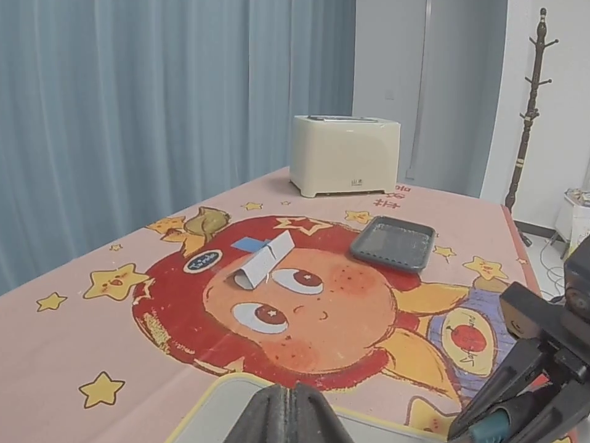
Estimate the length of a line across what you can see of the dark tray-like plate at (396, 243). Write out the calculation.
Physical span ≈ 11.2 cm
Edges: (358, 235), (431, 252)
Span in the image = √((431 − 358)² + (252 − 235)²) = 75 px
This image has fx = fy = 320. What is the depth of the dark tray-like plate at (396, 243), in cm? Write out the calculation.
Distance = focal length × physical span / span in the image = 320 × 11.2 / 75 = 47.8 cm
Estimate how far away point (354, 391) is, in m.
0.23
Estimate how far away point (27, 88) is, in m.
0.63
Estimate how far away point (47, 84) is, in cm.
67.5
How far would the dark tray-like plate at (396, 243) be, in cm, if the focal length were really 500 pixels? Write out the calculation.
Distance = focal length × physical span / span in the image = 500 × 11.2 / 75 = 74.7 cm
